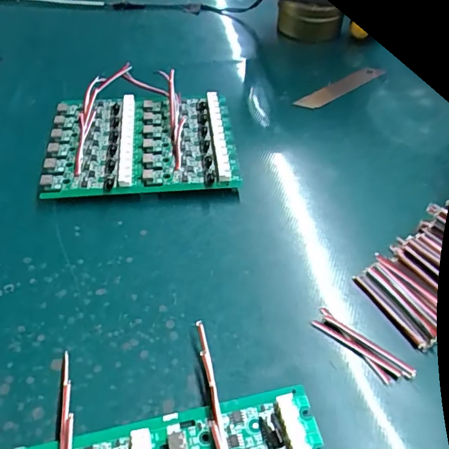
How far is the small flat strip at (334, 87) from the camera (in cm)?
37.1
